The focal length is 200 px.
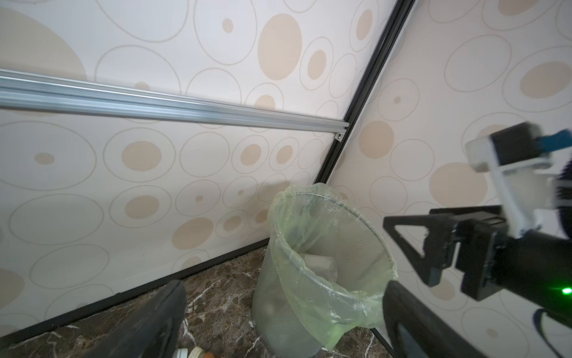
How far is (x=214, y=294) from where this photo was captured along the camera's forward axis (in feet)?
1.710

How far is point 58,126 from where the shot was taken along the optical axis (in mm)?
269

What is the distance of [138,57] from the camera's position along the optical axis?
27.5 centimetres

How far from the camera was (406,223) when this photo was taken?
0.720ft

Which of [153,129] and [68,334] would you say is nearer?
[153,129]

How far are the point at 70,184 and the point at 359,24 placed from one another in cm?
64.4

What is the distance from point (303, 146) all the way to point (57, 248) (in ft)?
1.836

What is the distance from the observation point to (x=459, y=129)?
0.460 m

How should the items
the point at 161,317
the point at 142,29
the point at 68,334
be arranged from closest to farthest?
1. the point at 161,317
2. the point at 142,29
3. the point at 68,334

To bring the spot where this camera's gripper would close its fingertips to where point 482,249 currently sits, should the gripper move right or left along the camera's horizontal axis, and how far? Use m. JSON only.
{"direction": "right", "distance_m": 0.168}

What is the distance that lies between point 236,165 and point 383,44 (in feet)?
1.636

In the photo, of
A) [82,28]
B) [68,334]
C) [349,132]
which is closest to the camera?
[82,28]

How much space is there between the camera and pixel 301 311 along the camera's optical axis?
1.138 feet

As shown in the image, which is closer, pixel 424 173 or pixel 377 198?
pixel 424 173

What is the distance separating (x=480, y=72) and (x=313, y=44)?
36.3 cm

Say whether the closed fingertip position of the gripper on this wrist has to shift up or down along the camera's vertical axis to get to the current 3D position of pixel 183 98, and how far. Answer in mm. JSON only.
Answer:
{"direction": "up", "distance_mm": 170}

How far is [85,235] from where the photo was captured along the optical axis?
369 millimetres

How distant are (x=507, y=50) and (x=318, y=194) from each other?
0.468 m

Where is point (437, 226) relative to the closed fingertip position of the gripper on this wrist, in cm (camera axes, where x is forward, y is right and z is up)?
(8.9, 14.2, 1.0)

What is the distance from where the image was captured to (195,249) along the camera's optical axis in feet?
1.865

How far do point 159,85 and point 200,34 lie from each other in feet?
0.313

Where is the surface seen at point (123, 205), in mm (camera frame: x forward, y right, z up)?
(381, -305, -47)

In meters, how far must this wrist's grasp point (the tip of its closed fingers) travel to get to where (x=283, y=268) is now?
0.265

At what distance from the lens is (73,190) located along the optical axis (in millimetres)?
319

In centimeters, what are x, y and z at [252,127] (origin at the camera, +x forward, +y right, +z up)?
(45.6, -7.2, 11.0)

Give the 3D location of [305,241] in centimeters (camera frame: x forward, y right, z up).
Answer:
(57.1, 6.2, -16.7)

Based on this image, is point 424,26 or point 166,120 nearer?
point 166,120
